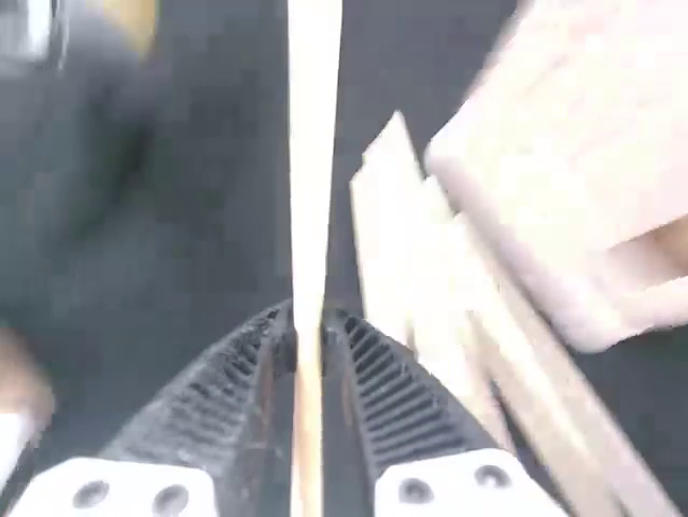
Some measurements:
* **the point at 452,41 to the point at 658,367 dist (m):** 0.205
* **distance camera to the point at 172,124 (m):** 0.251
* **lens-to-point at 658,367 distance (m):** 0.248
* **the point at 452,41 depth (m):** 0.279
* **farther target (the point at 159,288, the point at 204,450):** point at 159,288
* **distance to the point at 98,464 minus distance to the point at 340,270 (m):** -0.168
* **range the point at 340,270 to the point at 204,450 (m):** 0.165
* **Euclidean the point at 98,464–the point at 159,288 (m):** 0.166
